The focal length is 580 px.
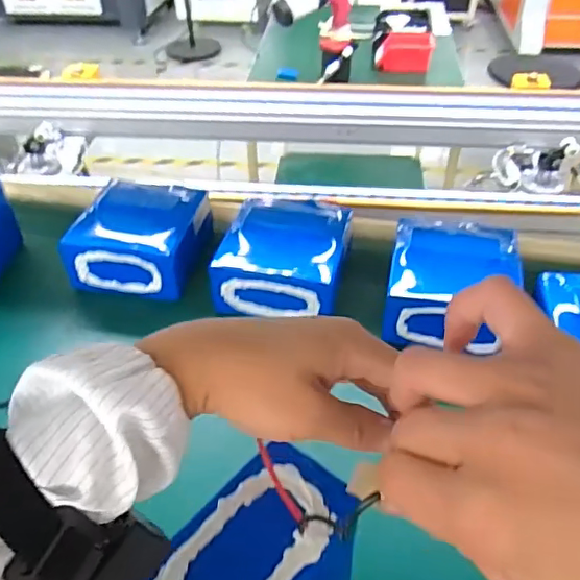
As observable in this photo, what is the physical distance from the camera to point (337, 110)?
155.5 cm

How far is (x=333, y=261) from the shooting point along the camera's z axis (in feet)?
2.169

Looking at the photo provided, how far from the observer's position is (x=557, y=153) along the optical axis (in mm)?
1201

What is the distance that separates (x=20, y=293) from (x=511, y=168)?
1.065m

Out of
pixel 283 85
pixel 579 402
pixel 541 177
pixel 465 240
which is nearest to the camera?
pixel 579 402

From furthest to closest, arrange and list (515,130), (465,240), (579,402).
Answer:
1. (515,130)
2. (465,240)
3. (579,402)

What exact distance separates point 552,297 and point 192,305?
43.2cm

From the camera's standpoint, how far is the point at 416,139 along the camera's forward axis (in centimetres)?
155.7

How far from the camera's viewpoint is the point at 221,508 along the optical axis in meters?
0.361

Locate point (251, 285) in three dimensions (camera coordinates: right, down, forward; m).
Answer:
(-0.042, -0.005, 0.646)

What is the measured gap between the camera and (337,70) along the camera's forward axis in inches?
56.54

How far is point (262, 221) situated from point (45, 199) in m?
0.331

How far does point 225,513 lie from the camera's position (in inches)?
14.13

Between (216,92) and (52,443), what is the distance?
4.772 feet

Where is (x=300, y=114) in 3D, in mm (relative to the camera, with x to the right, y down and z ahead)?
(30, -477, 1579)

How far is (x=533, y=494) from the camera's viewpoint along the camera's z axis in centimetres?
16.9

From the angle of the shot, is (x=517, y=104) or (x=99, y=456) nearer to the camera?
(x=99, y=456)

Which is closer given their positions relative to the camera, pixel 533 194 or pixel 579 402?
pixel 579 402

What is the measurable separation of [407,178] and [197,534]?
2.001 metres

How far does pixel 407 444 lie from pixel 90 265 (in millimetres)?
569

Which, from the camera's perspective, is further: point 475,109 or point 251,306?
point 475,109

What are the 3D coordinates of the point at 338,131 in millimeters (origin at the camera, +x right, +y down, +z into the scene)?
(133, -433, 1593)

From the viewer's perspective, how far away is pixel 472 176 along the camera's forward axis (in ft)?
7.195
